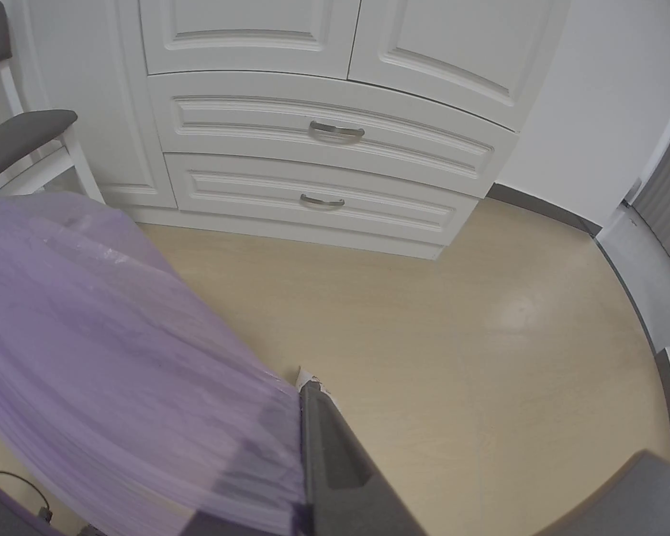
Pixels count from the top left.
Are the camera and point (414, 233) separated by more than 50 cm?
Answer:
yes
What is the Euclidean distance between point (455, 160) and point (198, 144)? Give it in centimeters.
Answer:
57.2
how far apart point (281, 240) and point (477, 384)
Give it in centimeters.
Answer:
65.4
What's the depth to point (198, 144)? Give it in centimeters.
Answer:
45.9
I'm checking: point (455, 160) further than 30 cm from the camera?
Answer:
yes
Measure how far point (414, 233) and point (170, 132) are from each other. Give it in centimeters.
Answer:
66.7
